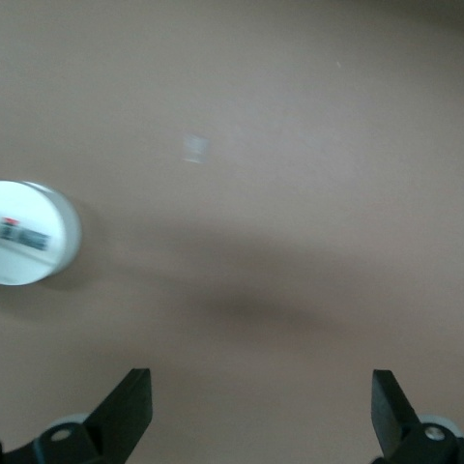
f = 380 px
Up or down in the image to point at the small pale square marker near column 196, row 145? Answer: Head up to aim at the small pale square marker near column 196, row 145.
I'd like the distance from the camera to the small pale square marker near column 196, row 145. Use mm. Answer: That's 440 mm.
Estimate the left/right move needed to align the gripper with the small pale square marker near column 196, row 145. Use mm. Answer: That's 96 mm to the left.
